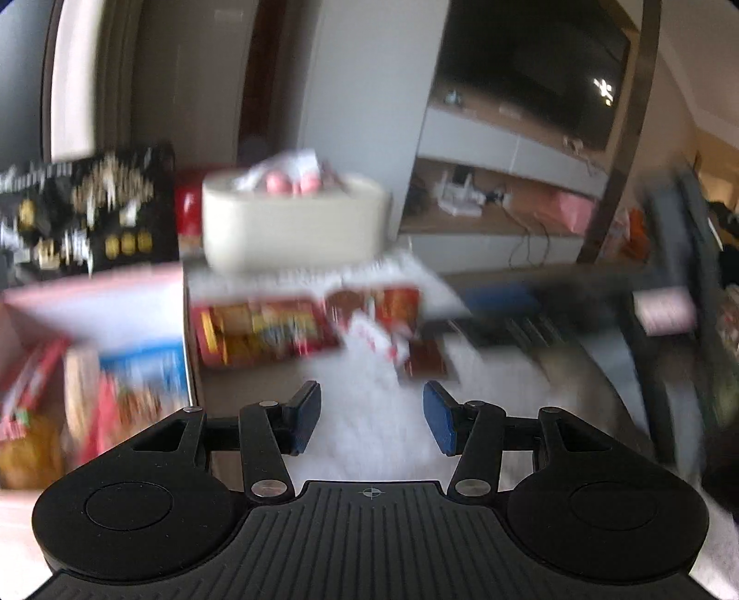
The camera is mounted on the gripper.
What's the depth to point (x=500, y=23) in centimeters?
107.0 centimeters
What's the depth to point (x=321, y=434) in centimeters?
23.0 centimeters
What's the depth to point (x=608, y=103) in centimeters?
157.6 centimeters
What's the depth to point (x=614, y=107) in centimeters?
161.1 centimeters
What's the depth to point (x=291, y=211) in centimeters?
35.3 centimeters
What's the depth to point (x=221, y=395) in centimeters?
23.8 centimeters
Straight-line distance, point (x=291, y=211) to point (x=500, y=23) in centimeters?
150.2 centimeters
